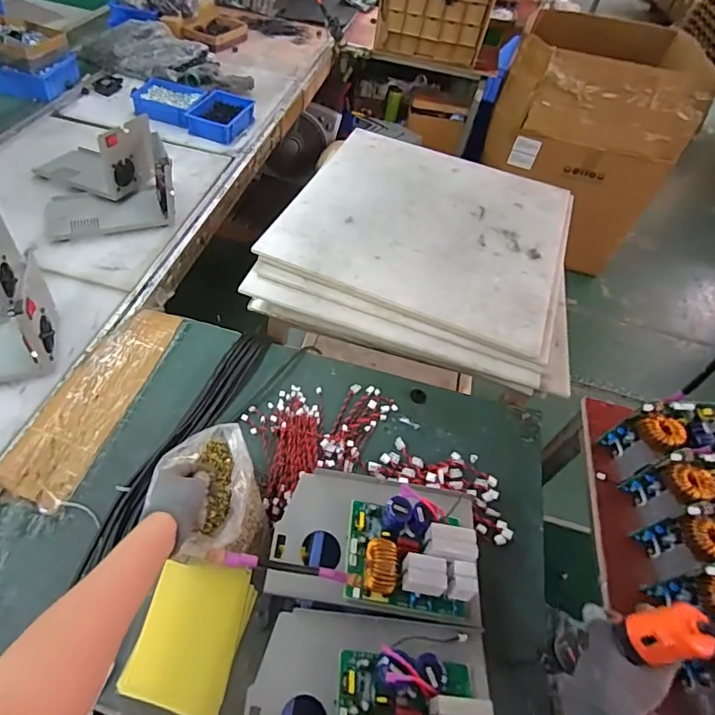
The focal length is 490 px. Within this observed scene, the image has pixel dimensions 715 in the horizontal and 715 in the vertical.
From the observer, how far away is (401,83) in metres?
2.45

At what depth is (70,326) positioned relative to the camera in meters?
0.92

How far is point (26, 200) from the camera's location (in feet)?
3.73

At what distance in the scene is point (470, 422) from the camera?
3.089 feet

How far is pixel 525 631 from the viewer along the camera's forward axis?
2.504 feet

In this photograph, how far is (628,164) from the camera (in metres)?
2.01

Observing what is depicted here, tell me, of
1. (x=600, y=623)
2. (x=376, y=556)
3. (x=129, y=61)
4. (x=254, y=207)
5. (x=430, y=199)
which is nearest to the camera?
(x=600, y=623)

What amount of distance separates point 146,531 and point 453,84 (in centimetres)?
255.2

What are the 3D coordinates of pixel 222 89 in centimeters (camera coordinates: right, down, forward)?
(-45.6, -91.2, 154.7)

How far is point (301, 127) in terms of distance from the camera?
212.7 cm

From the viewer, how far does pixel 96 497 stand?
76.1 centimetres

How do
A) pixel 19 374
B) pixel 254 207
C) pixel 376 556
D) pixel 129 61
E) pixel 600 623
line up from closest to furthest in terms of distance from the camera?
1. pixel 600 623
2. pixel 376 556
3. pixel 19 374
4. pixel 129 61
5. pixel 254 207

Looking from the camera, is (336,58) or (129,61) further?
(336,58)

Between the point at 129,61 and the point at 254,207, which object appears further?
the point at 254,207

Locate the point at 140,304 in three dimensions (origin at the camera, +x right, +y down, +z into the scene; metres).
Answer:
(-0.453, -0.114, 0.987)

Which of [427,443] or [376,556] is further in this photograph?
[427,443]

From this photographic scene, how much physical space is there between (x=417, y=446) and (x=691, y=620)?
1.504 feet

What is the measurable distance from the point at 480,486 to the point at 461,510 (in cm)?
12.3

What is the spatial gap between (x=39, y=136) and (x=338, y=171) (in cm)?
86.1

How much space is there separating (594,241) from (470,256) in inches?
60.62

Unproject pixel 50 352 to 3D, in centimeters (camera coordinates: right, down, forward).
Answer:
(-54.5, -1.1, 83.6)

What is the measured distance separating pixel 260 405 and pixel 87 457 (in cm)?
29.5

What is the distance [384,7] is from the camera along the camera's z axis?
6.151 ft
